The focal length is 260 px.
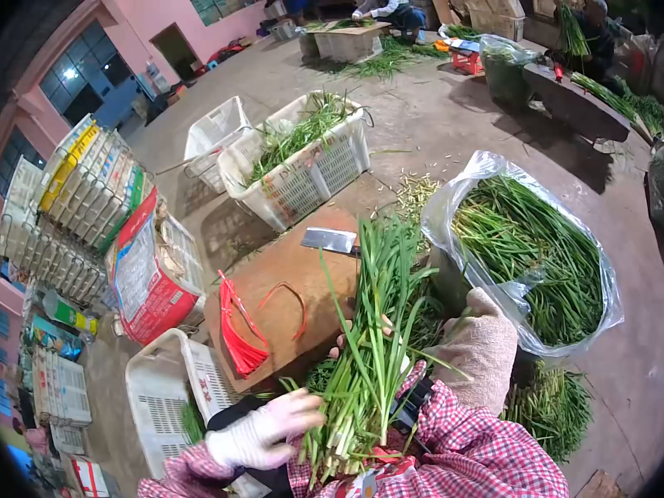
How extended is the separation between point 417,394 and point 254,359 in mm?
475

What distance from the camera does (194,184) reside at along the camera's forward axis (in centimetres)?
174.5

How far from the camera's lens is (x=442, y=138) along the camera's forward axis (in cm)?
123.6

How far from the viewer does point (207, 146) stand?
5.601 ft

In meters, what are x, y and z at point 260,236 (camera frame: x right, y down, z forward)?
(-0.378, -0.064, 1.307)

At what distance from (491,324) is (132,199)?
1888 mm

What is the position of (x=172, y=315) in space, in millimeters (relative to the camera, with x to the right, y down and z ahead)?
(-643, 271, 858)

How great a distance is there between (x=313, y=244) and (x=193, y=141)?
4.676ft

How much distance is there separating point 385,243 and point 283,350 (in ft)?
1.373

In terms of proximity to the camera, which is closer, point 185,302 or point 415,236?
point 415,236

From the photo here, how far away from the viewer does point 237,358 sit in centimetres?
63.6

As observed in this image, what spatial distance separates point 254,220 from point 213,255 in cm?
34.2

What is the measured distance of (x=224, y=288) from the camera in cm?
78.6

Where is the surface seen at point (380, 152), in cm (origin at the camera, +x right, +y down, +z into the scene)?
(26.6, -53.1, 131.5)

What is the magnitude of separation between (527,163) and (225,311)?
1492 mm

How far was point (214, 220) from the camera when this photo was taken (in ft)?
4.948

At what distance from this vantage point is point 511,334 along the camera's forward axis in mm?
368

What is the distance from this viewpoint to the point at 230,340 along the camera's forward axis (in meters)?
0.677

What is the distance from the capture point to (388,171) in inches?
48.04
